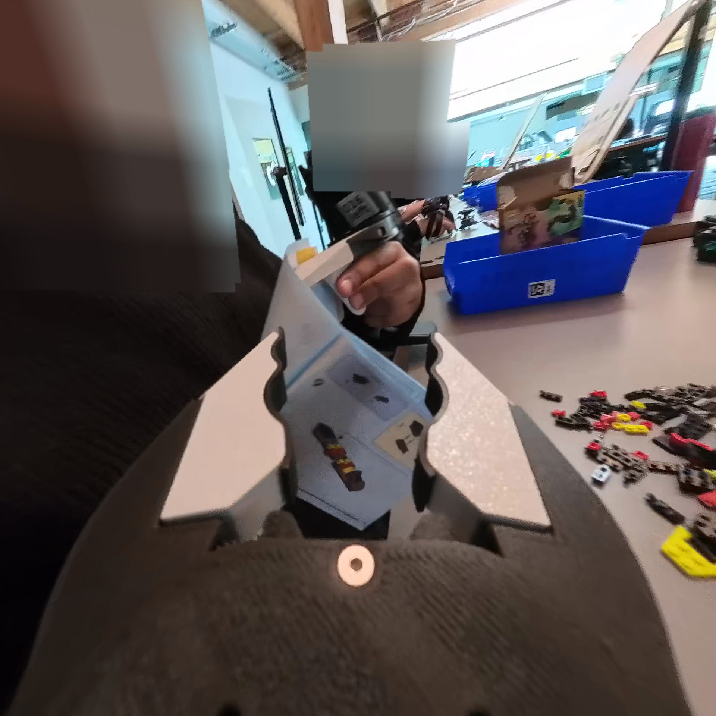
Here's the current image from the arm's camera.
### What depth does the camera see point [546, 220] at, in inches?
roughly 22.6 in

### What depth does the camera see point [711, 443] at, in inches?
roughly 10.0 in

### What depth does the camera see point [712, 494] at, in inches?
roughly 8.4 in

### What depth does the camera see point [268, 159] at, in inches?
roughly 175.9 in

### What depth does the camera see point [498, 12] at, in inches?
roughly 178.1 in

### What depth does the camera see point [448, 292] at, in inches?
roughly 28.1 in

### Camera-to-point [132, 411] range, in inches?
roughly 7.2 in

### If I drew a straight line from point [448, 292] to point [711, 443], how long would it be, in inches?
roughly 20.5 in

